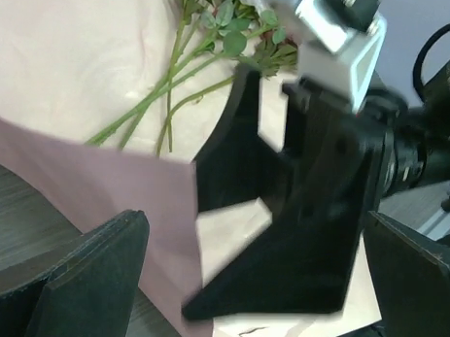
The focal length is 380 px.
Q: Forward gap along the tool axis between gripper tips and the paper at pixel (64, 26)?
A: About 0.327 metres along the axis.
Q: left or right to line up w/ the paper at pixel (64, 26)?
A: My answer: left.
